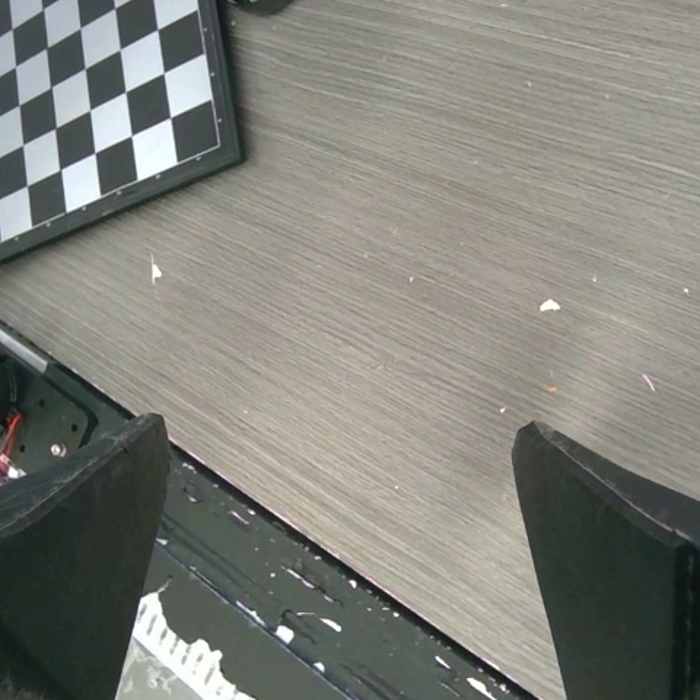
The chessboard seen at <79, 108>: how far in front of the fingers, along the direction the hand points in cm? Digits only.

37.2

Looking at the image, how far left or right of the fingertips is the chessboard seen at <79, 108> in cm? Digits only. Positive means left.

+20.4

